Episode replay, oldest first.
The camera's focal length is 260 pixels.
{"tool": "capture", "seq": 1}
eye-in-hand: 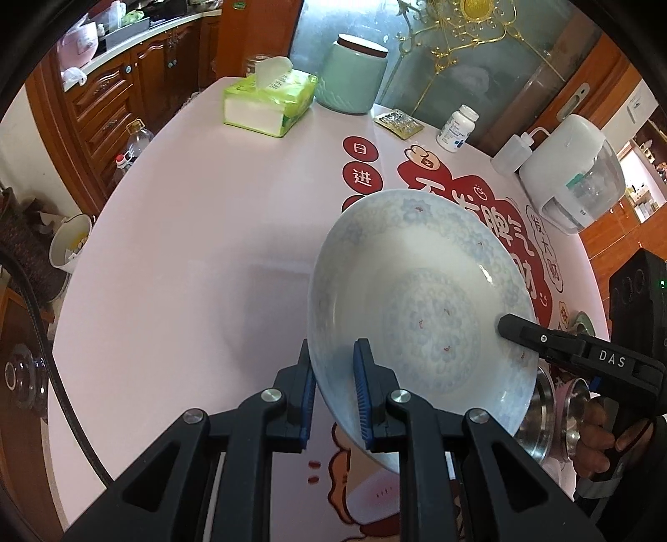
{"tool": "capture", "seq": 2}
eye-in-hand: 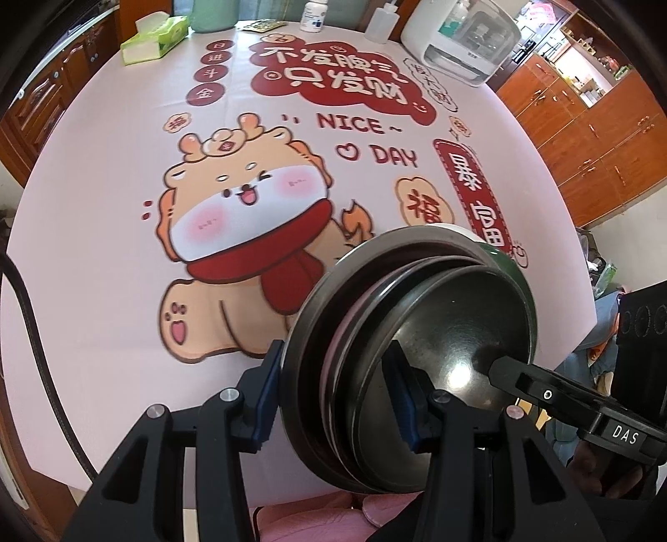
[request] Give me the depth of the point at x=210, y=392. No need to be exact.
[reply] ~17 cm
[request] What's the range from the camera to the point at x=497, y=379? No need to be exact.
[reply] ~11 cm
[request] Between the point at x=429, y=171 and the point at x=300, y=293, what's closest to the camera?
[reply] the point at x=300, y=293
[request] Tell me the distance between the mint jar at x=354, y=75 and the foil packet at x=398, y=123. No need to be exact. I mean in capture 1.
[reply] ~13 cm
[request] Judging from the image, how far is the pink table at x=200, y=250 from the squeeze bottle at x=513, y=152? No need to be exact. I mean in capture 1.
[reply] ~62 cm
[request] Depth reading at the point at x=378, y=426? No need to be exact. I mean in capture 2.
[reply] ~10 cm
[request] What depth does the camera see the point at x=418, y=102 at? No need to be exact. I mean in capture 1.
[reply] ~45 cm
